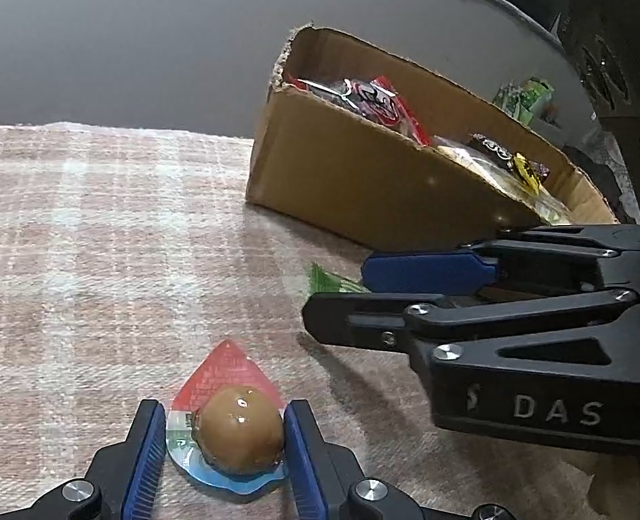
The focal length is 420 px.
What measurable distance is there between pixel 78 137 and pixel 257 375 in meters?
0.163

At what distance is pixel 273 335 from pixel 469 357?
0.088 metres

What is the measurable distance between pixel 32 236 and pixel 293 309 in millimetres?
112

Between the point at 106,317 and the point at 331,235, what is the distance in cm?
11.5

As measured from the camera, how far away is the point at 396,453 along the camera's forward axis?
0.140m

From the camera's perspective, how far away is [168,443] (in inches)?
4.30

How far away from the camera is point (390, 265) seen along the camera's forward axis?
177 millimetres

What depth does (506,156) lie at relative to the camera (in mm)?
267

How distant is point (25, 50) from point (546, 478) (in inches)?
28.53

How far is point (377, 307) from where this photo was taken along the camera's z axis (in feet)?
0.437

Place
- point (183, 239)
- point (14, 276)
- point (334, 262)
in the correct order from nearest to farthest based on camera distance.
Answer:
point (14, 276) → point (183, 239) → point (334, 262)

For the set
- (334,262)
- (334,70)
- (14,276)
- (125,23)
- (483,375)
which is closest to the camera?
(483,375)

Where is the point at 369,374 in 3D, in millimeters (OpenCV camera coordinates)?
(21, 44, 159)

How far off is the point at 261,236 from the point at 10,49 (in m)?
0.561

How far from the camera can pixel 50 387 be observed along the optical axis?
0.346ft

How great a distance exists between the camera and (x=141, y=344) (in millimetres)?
130

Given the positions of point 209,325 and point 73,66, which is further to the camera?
point 73,66

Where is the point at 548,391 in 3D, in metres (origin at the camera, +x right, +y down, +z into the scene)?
(0.046, 0.023, 0.070)

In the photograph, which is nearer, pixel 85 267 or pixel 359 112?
pixel 85 267

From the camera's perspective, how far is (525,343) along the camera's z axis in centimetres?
8.2

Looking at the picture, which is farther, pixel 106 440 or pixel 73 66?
pixel 73 66

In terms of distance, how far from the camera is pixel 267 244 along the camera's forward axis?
0.615 ft

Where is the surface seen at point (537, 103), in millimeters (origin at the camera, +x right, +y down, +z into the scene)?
(510, -357, 813)
